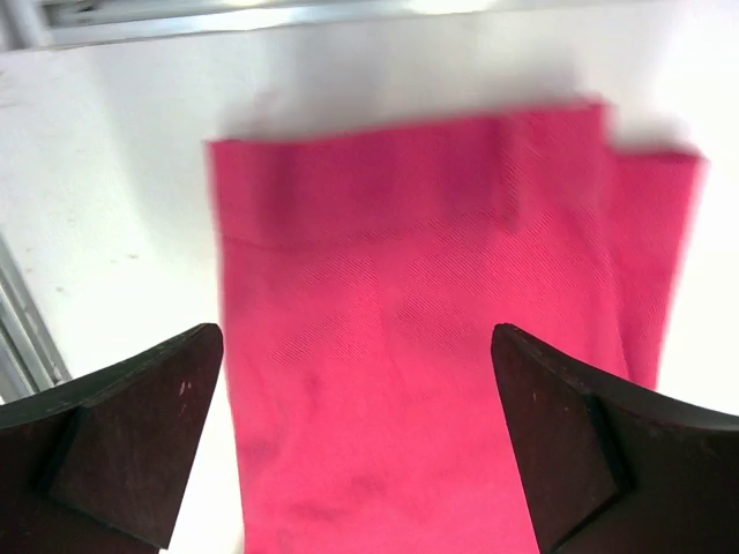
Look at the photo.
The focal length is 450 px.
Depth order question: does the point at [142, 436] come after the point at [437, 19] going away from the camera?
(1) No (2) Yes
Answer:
1
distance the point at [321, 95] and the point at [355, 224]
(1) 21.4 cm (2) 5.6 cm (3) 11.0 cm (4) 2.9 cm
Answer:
2
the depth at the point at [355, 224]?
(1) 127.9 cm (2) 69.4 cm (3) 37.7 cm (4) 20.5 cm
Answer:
4
